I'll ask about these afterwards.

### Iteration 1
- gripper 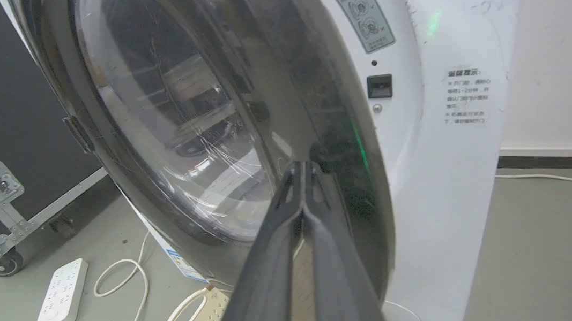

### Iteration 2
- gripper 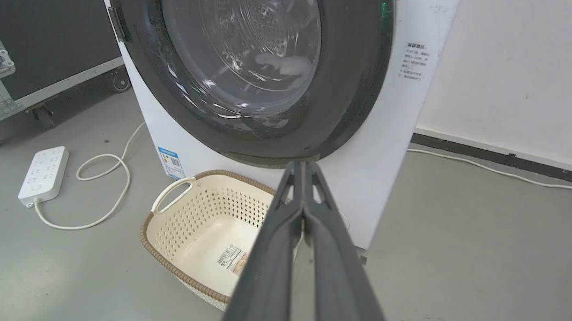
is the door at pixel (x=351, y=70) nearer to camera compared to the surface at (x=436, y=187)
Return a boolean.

true

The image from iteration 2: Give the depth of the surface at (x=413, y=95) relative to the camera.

It's about 14.1 inches away.

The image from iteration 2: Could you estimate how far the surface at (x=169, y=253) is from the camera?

About 23.6 inches.

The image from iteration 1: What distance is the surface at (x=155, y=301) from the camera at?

The camera is 27.0 inches from the surface at (x=155, y=301).

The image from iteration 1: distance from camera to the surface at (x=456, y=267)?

Estimated at 12.1 inches.

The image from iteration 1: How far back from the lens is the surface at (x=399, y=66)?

Around 8.7 inches.

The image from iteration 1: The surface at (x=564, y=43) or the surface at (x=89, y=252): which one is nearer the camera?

The surface at (x=564, y=43), by the look of it.

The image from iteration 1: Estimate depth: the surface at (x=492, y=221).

I'd say 24.2 inches.

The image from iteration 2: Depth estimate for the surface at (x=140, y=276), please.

23.6 inches, roughly.

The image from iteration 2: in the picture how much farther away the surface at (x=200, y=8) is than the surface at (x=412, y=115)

About 3.6 inches.

